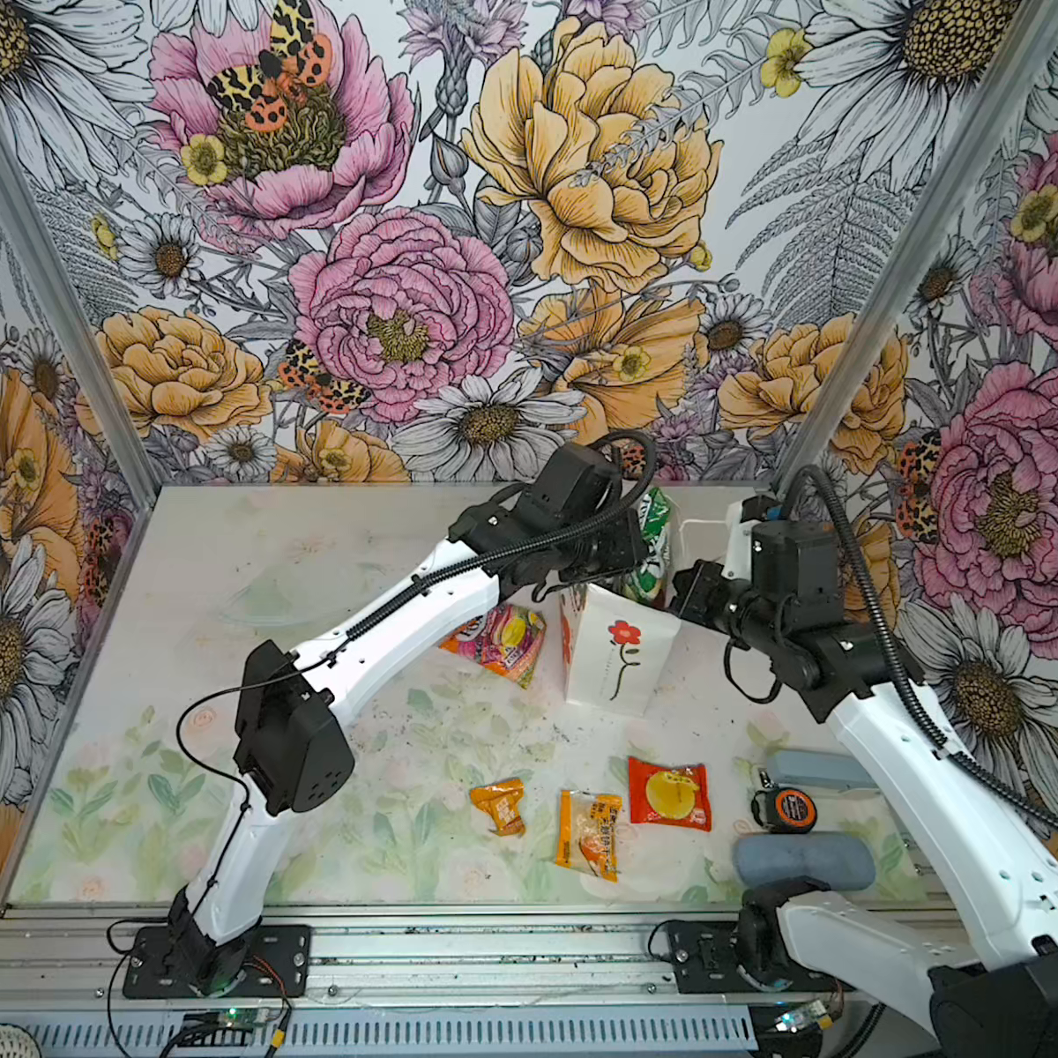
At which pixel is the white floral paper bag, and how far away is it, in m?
(614, 645), 0.820 m
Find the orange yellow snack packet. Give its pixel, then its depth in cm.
(587, 824), 83.6 cm
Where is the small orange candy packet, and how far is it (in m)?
(500, 800), 0.855 m
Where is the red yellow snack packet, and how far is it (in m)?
(678, 796), 0.863 m
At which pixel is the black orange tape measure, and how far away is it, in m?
(786, 810), 0.834 m
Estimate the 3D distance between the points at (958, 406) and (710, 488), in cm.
43.5
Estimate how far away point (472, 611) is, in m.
0.58
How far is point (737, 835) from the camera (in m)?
0.85
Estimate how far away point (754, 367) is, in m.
1.09
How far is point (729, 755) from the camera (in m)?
0.92
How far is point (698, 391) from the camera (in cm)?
112.2
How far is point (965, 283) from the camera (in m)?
0.86
